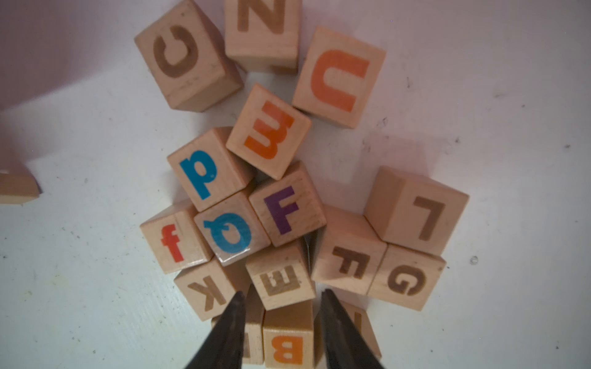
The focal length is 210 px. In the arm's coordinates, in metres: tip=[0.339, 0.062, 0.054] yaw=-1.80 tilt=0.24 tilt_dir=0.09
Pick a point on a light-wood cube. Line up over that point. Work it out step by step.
Light-wood cube: at (195, 74)
Going straight down, the gripper lands at: (290, 280)
Error right in the image ≈ -0.041 m
Error up in the image ≈ 0.093 m
Image right, in the arm's axes = (cos(yaw), sin(yaw)) = (cos(-1.80), sin(-1.80)) = (-0.227, -0.974)
Image up, in the arm's axes = (-sin(yaw), cos(yaw)) = (0.974, -0.227)
Move = error right × image right + error up × image up = -0.041 × (-0.227, -0.974) + 0.093 × (0.974, -0.227) = (0.100, 0.019) m
Target = tip + move = (0.339, 0.062) + (0.100, 0.019) = (0.439, 0.081) m
Length of the move = √(0.100² + 0.019²) = 0.102 m
Lined up already (within 0.02 m)? 0.102 ≥ 0.02, so no
